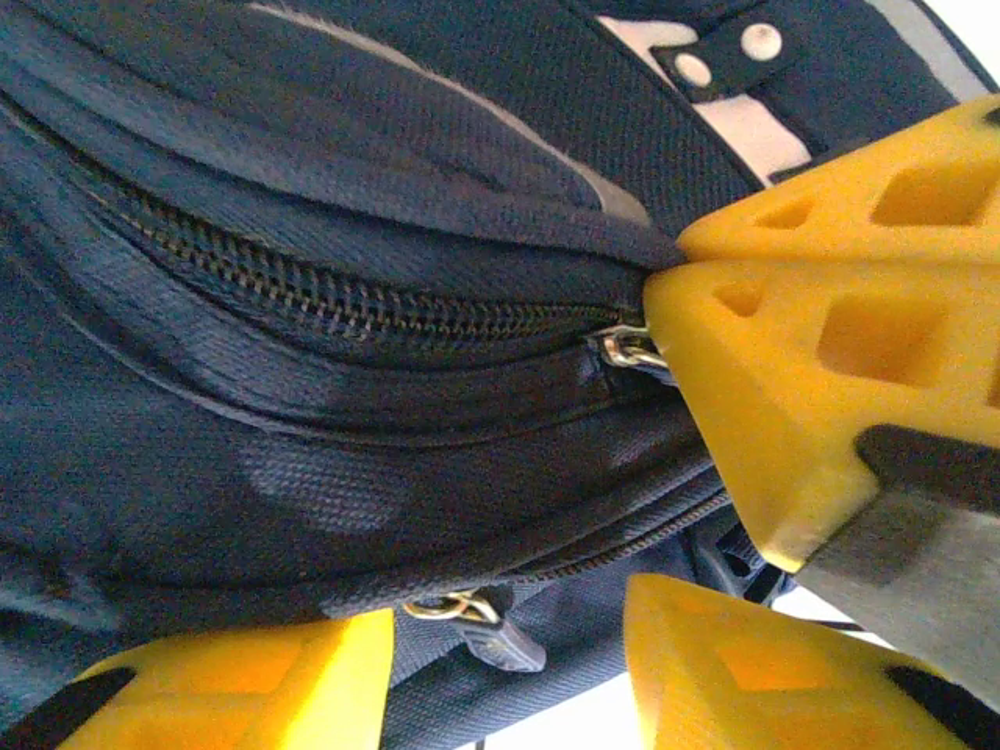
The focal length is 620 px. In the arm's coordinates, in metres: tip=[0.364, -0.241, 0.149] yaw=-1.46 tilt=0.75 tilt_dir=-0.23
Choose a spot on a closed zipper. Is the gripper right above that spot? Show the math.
Closed zipper: pixel (344, 305)
Where the gripper would land: (506, 603)
Error right in the picture ≈ -0.027 m
Error up in the picture ≈ 0.035 m
Picture right, in the arm's axes = (cos(yaw), sin(yaw)) = (cos(-1.46), sin(-1.46)) = (0.111, -0.994)
Picture up, in the arm's axes = (-sin(yaw), cos(yaw)) = (0.994, 0.111)
Move = error right × picture right + error up × picture up = -0.027 × (0.111, -0.994) + 0.035 × (0.994, 0.111) = (0.032, 0.031) m
Target = tip + move = (0.364, -0.241) + (0.032, 0.031) = (0.396, -0.210) m
Length of the move = √(0.032² + 0.031²) = 0.045 m
Lined up (within 0.02 m)? 0.045 ≥ 0.02, so no
